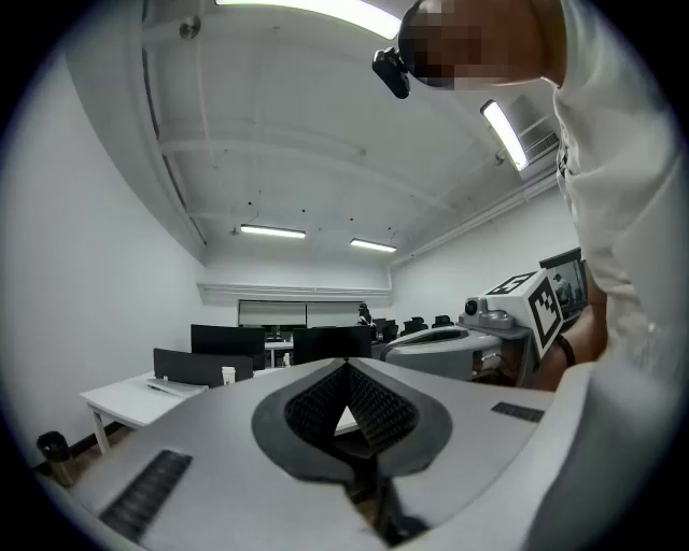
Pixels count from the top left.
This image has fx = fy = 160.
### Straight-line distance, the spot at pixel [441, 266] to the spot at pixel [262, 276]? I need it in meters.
4.37 metres

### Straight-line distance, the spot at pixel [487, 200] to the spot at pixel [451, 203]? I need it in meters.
0.74 metres

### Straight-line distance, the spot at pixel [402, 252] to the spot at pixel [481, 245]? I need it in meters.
2.24 metres

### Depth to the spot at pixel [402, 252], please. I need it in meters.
4.64 metres

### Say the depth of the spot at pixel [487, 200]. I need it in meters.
2.39 metres

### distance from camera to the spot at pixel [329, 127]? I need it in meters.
1.64 metres

